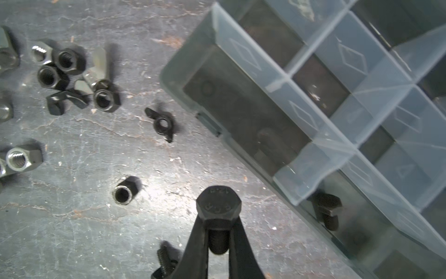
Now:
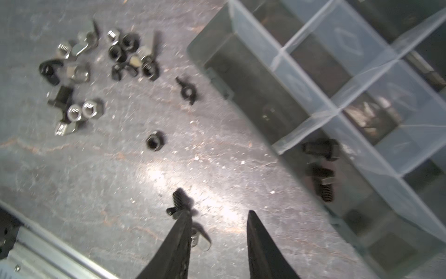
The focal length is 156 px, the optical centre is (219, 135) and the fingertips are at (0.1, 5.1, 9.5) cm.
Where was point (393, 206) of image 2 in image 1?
[394, 223]
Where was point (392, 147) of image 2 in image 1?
[396, 170]
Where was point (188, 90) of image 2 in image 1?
[164, 122]
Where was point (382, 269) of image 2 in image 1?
out of view
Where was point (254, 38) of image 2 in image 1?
[246, 56]
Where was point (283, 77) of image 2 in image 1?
[283, 101]
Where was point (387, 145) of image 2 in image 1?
[388, 165]
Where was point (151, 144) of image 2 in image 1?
[121, 195]
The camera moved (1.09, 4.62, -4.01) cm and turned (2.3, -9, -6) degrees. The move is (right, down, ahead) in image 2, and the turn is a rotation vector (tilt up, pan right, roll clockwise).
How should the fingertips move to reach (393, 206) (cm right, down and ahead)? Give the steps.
In image 1: (394, 223)
Lens distortion: small
Without the rotation = (394, 223) rotated by (-2.3, 9, 6) degrees = (455, 277)
Disparity in y = 277 - 206 = 71 px
Pixels from centre = 277 - 135 = 142 px
Depth = (focal length × move down - pixels from centre × move ahead) / disparity = (156 × 4.62 - 142 × (-4.01)) / 71 = (720.72 - (-569.42)) / 71 = 1290.14 / 71 = 18.2 cm
Right of the camera ≈ 20.3 cm
Down from the camera ≈ 7.8 cm
Offset = (right, down, depth) - fingertips = (20.3, 7.8, 18.2) - (0.1, 5.1, 9.5) = (20.2, 2.7, 8.7) cm
Is that point where the fingertips would close? no
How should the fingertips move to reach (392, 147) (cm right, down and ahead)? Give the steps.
In image 1: (396, 170)
Lens distortion: small
Without the rotation = (396, 170) rotated by (-2.3, 9, 6) degrees = (462, 210)
Disparity in x = 462 - 392 = 70 px
Pixels from centre = 462 - 219 = 243 px
Depth = (focal length × move right - pixels from centre × move ahead) / disparity = (156 × 1.09 - 243 × (-4.01)) / 70 = (170.04 - (-974.43)) / 70 = 1144.47 / 70 = 16.3 cm
Right of the camera = (x - centre x) × depth / focal length = (392 - 219) × 16.3 / 156 = 18.1 cm
Down from the camera = (y - centre y) × depth / focal length = (147 - 135) × 16.3 / 156 = 1.3 cm
Offset = (right, down, depth) - fingertips = (18.1, 1.3, 16.3) - (0.1, 5.1, 9.5) = (18.0, -3.8, 6.8) cm
Is that point where the fingertips would close? no
